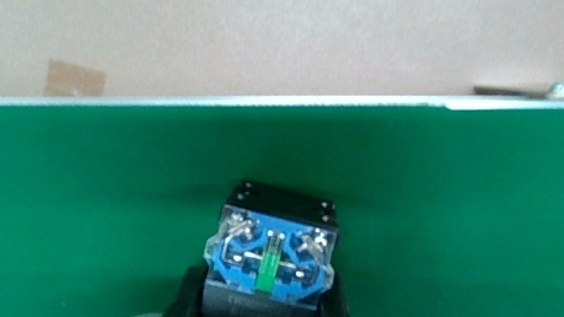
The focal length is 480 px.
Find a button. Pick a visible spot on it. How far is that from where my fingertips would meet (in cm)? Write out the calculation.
Where the fingertips would meet: pixel (266, 299), depth ~ 16.4 cm
Button: pixel (270, 269), depth ~ 13.5 cm
Forward = object depth - fingertip depth = 13.5 - 16.4 = -2.9 cm
Right of the fingertips ~ 0.3 cm
Down from the fingertips ~ -1.9 cm
Total distance = sqrt(forward**2 + right**2 + down**2) = sqrt((-2.9)**2 + 0.3**2 + (-1.9)**2) = 3.5 cm
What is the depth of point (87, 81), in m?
0.23
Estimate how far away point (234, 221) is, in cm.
14.0
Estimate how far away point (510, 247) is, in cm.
15.5
